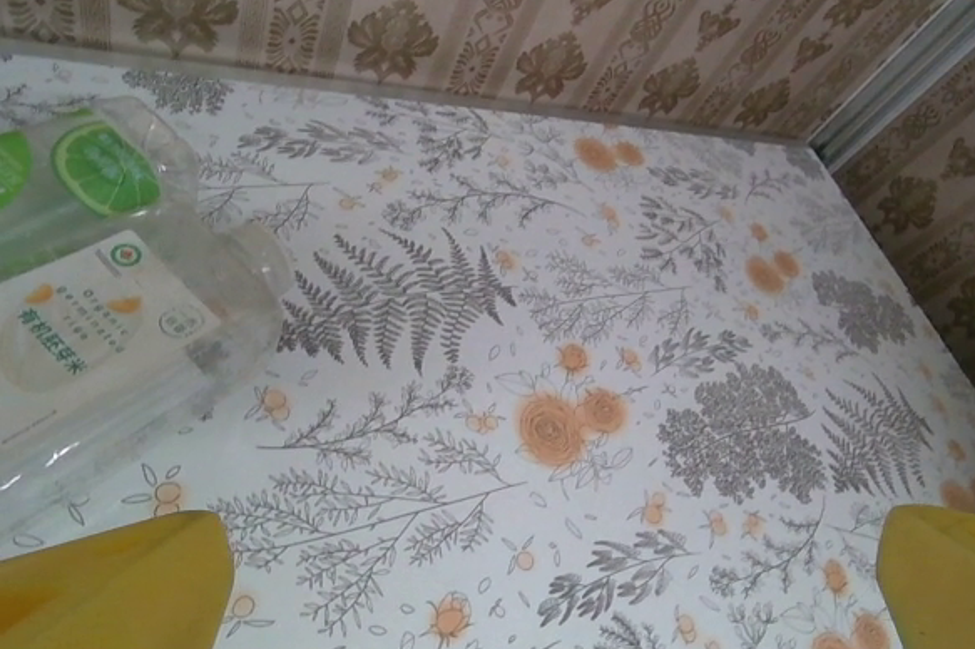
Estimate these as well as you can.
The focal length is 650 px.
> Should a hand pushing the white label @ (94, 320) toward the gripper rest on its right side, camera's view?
No.
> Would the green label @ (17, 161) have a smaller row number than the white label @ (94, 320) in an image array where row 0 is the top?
Yes.
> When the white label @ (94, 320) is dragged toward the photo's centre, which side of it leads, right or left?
Right.
